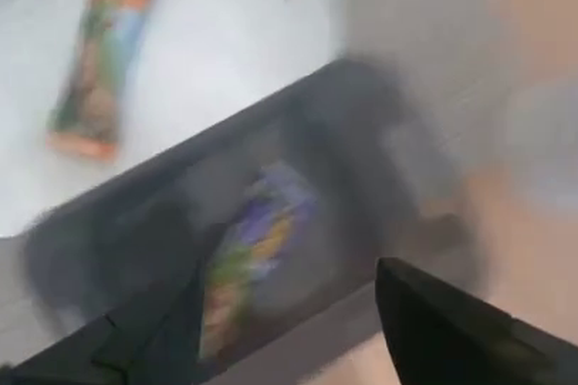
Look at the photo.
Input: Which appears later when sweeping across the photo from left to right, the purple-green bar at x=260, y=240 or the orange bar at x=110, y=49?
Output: the purple-green bar
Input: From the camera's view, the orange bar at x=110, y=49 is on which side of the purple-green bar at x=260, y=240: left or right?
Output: left
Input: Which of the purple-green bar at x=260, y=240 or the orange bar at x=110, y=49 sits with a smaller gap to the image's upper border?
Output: the orange bar
